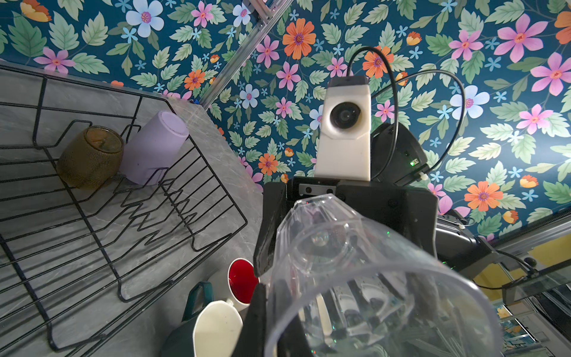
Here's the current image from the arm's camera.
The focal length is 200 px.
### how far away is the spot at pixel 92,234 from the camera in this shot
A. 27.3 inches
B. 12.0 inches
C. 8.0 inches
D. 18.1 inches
B

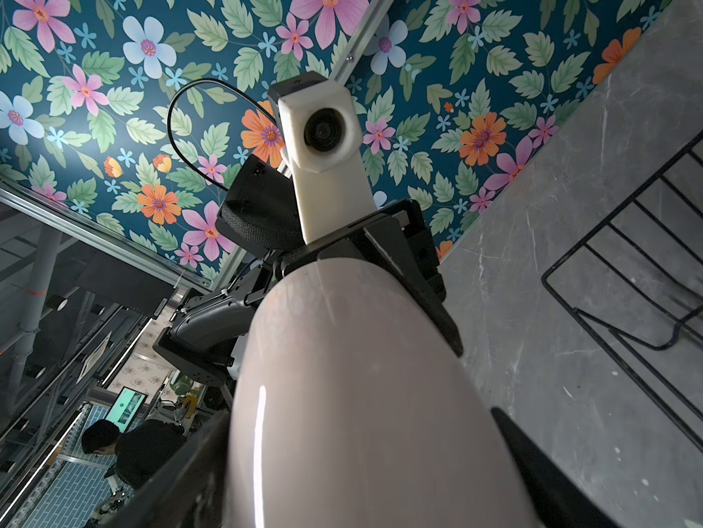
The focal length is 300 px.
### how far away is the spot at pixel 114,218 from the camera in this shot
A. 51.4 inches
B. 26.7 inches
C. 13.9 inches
B

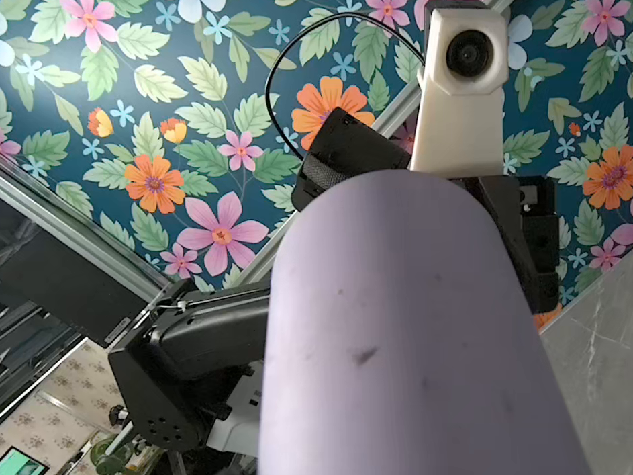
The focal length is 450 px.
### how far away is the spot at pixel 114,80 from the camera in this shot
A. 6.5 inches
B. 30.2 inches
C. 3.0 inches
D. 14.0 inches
B

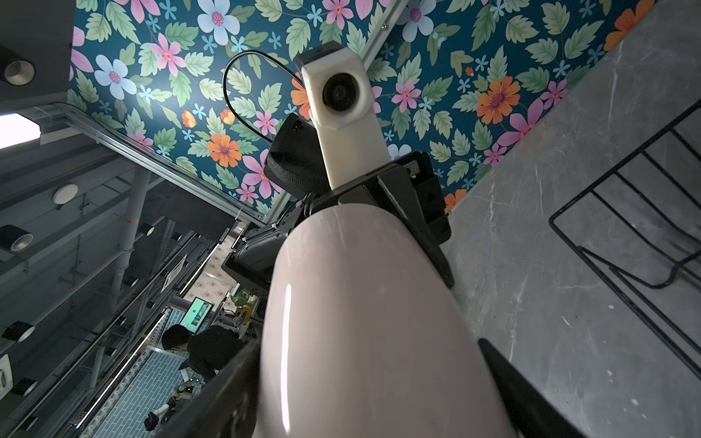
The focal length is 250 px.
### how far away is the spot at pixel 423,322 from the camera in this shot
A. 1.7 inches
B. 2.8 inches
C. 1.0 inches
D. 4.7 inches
B

